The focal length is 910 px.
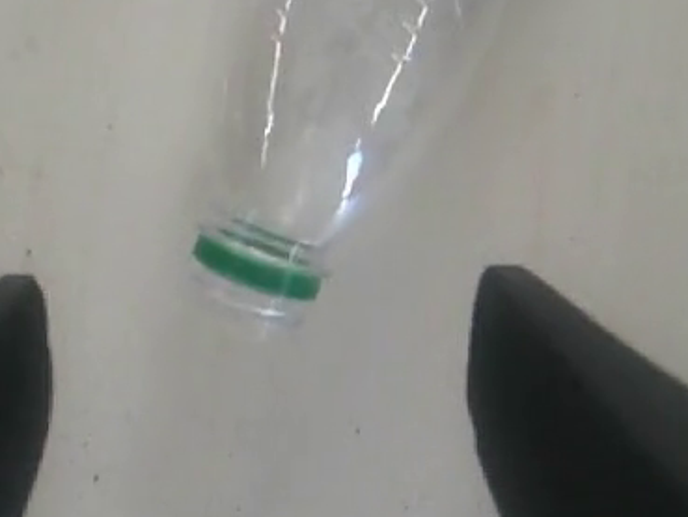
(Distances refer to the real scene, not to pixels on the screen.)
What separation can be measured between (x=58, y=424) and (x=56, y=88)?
90 mm

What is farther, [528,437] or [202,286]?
[202,286]

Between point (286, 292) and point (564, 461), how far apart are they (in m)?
0.14

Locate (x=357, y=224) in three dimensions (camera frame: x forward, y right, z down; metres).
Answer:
(0.244, 0.003, -0.009)

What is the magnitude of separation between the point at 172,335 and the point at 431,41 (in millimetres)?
103

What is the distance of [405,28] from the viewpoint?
235 millimetres

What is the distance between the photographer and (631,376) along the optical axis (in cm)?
10.0

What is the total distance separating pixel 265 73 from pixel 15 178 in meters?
0.07

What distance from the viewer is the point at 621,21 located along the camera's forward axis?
0.790 ft

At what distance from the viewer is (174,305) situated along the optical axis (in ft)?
0.80

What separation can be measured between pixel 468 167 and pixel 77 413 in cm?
12.3

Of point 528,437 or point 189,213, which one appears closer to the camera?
point 528,437

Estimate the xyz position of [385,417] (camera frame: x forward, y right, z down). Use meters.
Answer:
(0.249, 0.010, 0.041)

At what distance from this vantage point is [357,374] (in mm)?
248

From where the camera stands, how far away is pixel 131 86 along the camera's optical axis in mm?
239

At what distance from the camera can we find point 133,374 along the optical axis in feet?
0.81

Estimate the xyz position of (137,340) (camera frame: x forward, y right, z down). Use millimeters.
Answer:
(245, -55, 22)

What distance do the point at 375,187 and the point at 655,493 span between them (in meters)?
0.16

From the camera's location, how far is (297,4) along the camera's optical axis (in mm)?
237

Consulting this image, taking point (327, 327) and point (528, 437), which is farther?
point (327, 327)

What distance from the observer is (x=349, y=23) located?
237 mm
